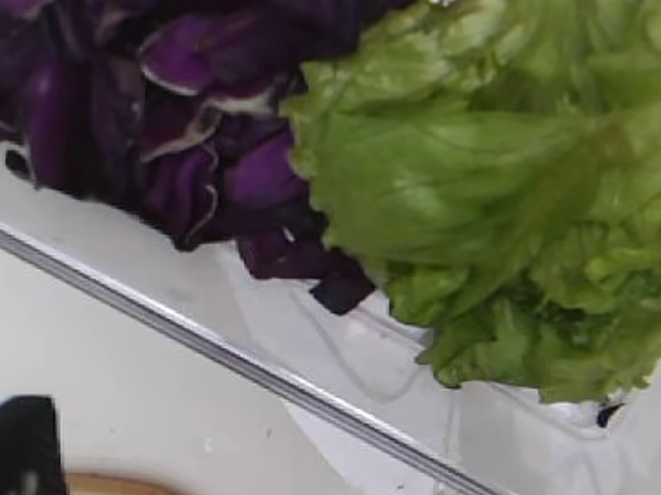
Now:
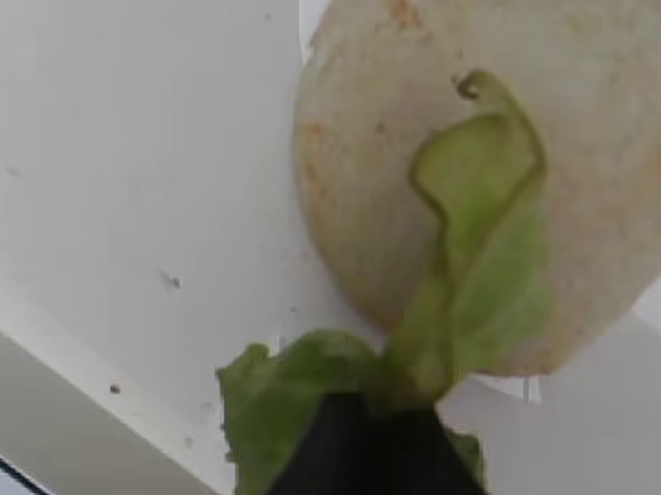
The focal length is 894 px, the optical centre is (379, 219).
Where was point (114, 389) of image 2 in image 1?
out of view
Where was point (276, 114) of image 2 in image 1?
out of view
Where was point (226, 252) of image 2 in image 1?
out of view
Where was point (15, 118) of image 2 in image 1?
out of view
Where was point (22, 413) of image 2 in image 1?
out of view
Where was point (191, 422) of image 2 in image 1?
out of view
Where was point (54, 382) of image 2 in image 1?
out of view
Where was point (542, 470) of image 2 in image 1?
out of view
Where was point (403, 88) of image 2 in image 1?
out of view
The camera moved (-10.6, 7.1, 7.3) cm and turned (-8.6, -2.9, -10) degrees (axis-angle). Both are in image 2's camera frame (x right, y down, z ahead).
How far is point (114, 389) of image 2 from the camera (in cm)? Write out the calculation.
Match in image 1: out of view, so can't triangulate
Depth ≈ 22.1 cm
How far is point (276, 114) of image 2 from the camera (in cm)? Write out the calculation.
Match in image 1: out of view, so can't triangulate
Depth ≈ 19.2 cm
